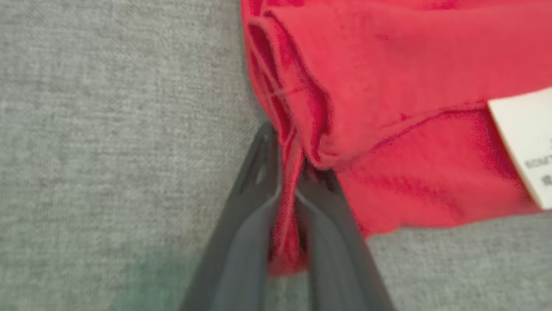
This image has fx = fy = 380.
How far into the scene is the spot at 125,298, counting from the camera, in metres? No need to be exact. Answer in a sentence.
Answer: Seen from the camera, the spot at 125,298 lies at a depth of 0.08 m.
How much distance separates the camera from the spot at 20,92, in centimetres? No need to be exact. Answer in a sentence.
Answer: From where the picture was taken, the spot at 20,92 is about 8 cm away.
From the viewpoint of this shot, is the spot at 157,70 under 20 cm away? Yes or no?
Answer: yes
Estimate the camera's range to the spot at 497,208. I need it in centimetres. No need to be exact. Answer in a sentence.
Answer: Looking through the camera, the spot at 497,208 is about 10 cm away.
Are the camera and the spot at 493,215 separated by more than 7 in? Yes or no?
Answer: no
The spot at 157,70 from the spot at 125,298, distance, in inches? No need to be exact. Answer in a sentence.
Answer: The vector from the spot at 157,70 to the spot at 125,298 has a length of 2 in.
